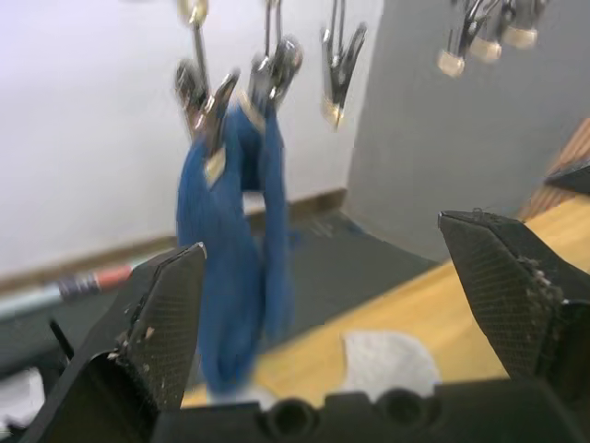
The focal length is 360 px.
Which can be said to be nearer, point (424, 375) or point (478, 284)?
point (478, 284)

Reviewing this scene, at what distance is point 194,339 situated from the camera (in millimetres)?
91

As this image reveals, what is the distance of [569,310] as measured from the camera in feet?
0.198

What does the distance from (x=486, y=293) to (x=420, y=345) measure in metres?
0.276

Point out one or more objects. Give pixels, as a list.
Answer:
- blue socks (235, 278)

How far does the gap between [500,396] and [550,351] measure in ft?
0.064

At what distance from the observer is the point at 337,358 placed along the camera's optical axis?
0.319 meters

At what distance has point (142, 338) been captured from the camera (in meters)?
0.065

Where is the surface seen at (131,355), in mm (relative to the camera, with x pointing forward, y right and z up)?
(61, -28, -23)

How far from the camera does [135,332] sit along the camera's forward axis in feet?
0.209

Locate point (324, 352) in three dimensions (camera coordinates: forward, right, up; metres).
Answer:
(0.326, 0.026, -0.120)

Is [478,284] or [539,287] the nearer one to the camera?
[539,287]

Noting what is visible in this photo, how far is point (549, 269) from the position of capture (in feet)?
0.218

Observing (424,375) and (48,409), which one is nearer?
(48,409)

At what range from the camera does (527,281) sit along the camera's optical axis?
0.067 meters

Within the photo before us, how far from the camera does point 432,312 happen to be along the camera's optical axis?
37.2 centimetres
